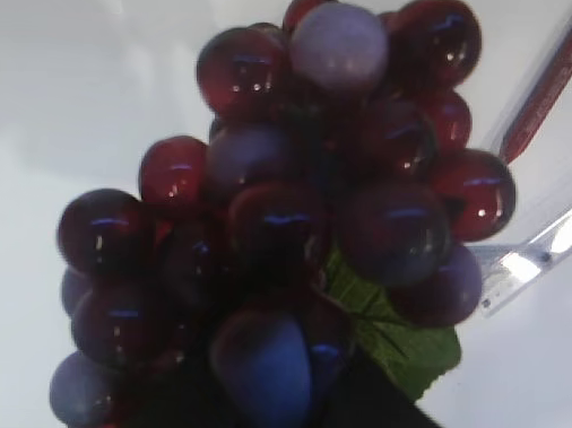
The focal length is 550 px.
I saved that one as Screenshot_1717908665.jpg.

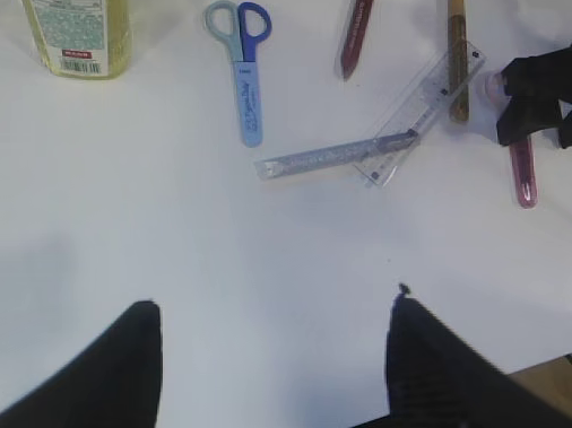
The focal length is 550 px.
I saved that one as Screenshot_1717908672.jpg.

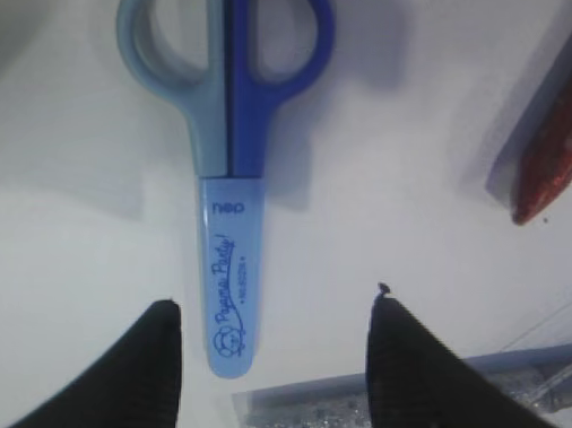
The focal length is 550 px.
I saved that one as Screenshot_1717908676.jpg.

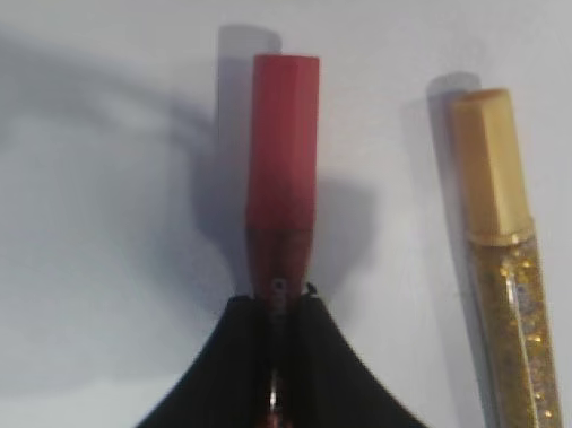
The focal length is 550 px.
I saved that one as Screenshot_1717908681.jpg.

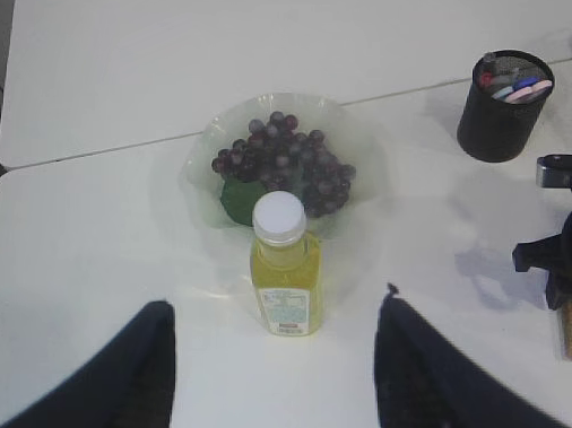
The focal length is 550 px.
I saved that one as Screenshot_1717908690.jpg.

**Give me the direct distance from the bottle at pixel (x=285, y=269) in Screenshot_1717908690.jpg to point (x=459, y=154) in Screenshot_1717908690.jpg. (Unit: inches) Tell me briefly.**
I'd say 12.9 in.

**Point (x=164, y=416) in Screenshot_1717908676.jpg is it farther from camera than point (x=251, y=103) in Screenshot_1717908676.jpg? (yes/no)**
No

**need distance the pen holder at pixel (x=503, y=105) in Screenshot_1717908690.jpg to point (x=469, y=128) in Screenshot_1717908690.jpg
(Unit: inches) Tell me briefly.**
Roughly 2.6 in in a straight line.

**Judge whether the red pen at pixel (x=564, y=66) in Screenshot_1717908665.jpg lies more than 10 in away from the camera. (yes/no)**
Yes

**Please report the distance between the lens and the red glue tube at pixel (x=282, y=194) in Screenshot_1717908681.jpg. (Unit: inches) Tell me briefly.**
About 4.1 in from the camera.

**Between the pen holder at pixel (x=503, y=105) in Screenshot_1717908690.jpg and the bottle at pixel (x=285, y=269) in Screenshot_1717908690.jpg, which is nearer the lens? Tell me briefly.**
The bottle is closest.

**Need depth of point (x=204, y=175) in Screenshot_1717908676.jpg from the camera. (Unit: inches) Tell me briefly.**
I'd estimate 5.9 in.

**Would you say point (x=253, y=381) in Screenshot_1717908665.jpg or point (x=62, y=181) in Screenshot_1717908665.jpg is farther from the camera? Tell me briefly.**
Point (x=62, y=181) in Screenshot_1717908665.jpg.

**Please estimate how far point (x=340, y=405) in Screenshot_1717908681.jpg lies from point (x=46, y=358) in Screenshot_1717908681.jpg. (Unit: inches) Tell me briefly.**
roughly 2.9 in

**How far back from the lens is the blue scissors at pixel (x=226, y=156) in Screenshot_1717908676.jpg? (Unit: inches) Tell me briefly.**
Approximately 5.8 in.

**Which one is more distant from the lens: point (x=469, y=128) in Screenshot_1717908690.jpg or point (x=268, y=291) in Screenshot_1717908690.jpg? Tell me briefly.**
Point (x=469, y=128) in Screenshot_1717908690.jpg is the farther one.

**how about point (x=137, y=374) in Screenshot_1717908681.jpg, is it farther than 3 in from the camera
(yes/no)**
Yes

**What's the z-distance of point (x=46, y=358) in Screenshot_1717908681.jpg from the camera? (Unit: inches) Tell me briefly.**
Looks like 4.9 in.

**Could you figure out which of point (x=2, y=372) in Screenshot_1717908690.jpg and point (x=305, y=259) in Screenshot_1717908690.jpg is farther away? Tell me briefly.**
It's point (x=2, y=372) in Screenshot_1717908690.jpg.

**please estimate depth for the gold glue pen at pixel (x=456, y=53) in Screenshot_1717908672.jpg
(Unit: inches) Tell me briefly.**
About 18.5 in.

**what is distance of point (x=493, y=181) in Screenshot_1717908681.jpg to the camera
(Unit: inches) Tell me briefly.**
It's about 4.6 in away.

